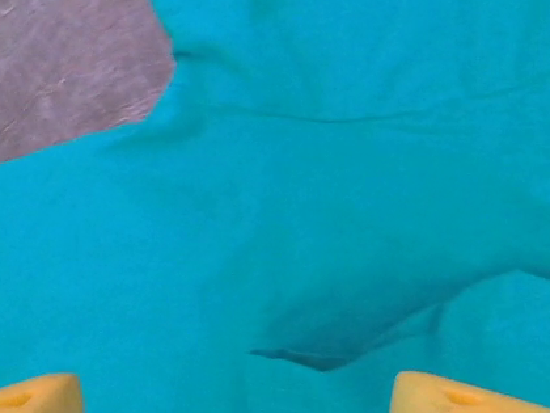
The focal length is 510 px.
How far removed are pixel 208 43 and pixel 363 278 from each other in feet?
0.41

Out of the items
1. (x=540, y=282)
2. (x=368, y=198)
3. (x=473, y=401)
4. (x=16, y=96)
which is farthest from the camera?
(x=16, y=96)

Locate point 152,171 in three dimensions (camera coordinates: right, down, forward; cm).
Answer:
(-5.8, -1.7, 24.0)

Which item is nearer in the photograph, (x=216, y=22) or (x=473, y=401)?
(x=473, y=401)

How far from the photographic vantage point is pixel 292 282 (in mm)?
212

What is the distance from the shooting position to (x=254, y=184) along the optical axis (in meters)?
0.22

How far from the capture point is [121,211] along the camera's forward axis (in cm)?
24.2

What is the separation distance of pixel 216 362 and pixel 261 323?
0.03 meters

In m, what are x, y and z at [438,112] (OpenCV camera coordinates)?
(0.063, -0.037, 0.203)

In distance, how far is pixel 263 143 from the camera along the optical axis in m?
0.22

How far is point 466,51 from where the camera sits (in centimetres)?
20.3

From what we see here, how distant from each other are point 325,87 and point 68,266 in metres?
0.15

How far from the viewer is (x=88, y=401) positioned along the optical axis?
23.2 centimetres

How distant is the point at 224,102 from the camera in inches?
9.18

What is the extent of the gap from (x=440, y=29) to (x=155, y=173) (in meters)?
0.14

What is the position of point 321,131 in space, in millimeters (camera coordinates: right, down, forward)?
(19, -31, 217)

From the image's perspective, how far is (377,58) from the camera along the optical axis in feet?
0.70

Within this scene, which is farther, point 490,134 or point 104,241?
point 104,241

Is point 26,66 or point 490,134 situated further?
point 26,66

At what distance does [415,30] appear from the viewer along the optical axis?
21.0 centimetres

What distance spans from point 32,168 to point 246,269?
0.442 feet

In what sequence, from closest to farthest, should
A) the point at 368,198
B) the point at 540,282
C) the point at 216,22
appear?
the point at 540,282 < the point at 368,198 < the point at 216,22

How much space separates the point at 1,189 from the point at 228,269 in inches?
5.60
